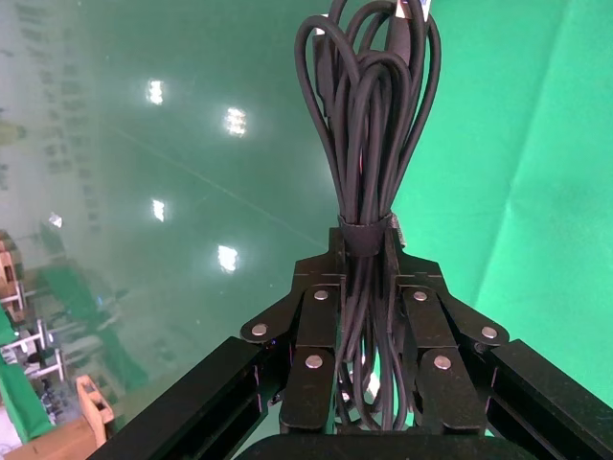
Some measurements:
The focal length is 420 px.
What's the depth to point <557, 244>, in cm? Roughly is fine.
31

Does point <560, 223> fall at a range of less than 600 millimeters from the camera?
yep

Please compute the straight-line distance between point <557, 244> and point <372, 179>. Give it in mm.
241

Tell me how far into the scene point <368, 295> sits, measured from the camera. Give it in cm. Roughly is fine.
16

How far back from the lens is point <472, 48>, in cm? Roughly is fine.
32

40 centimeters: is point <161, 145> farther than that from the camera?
yep

